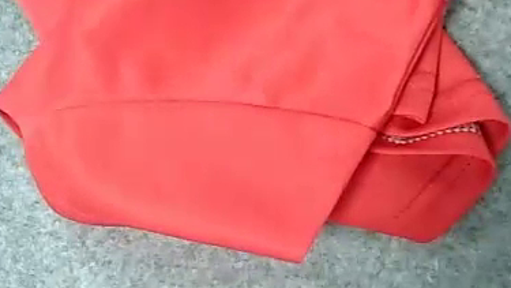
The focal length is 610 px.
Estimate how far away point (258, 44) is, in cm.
22.5
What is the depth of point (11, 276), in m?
0.26
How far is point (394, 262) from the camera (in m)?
0.23
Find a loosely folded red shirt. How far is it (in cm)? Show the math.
Position in the image: (226, 53)
Edge pixels: (18, 68), (474, 68)
Span in pixels = 474 - 18 = 456 px
Physical span ≈ 17.3 cm
Distance from the camera = focal length × physical span / span in pixels = 610 × 17.3 / 456 = 23.1 cm
